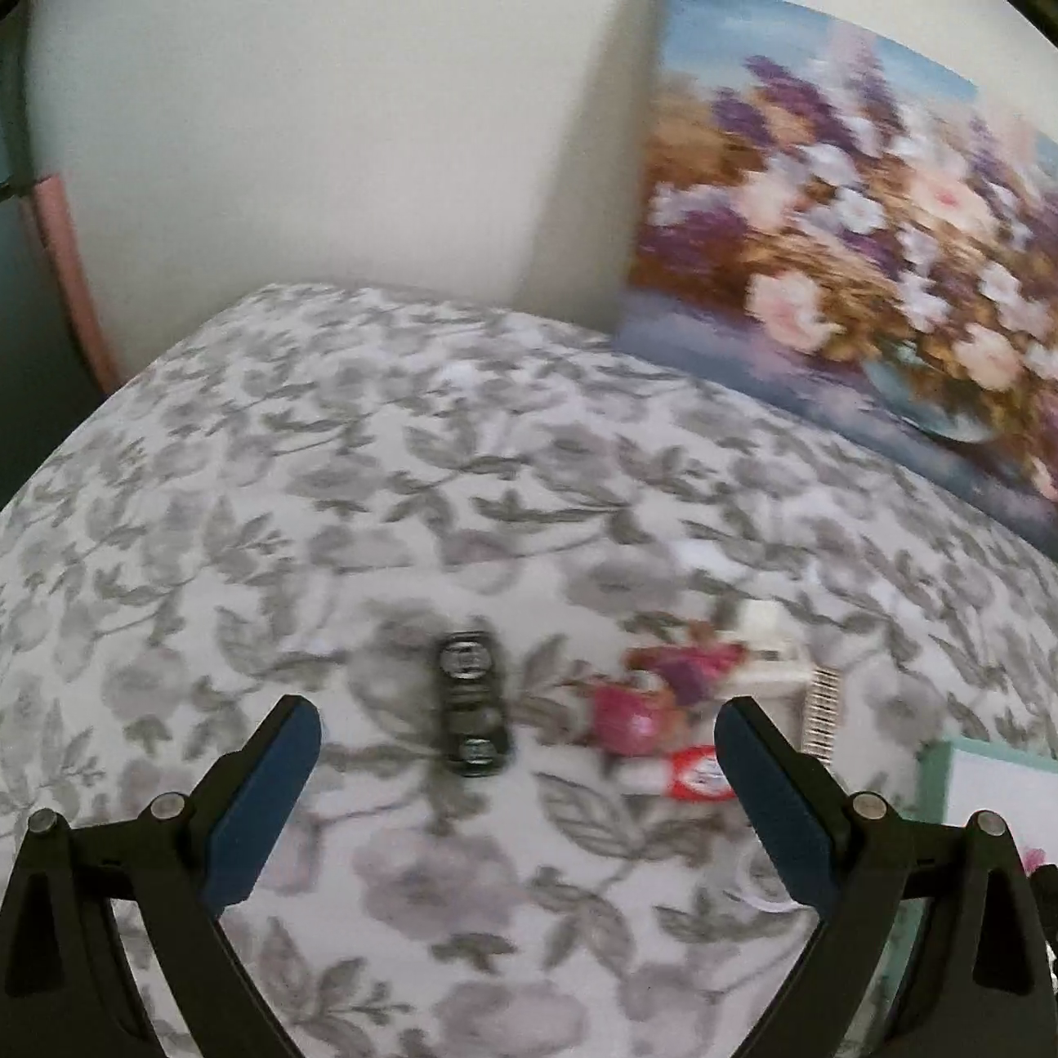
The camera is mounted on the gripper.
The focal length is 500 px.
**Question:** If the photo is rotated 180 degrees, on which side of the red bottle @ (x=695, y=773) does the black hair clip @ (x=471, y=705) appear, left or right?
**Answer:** right

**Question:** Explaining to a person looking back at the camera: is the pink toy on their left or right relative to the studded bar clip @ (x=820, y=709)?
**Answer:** right

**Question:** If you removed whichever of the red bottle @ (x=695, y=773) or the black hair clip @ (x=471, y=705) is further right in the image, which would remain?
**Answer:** the black hair clip

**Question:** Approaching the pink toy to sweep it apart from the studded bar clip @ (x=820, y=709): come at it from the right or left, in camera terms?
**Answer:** right

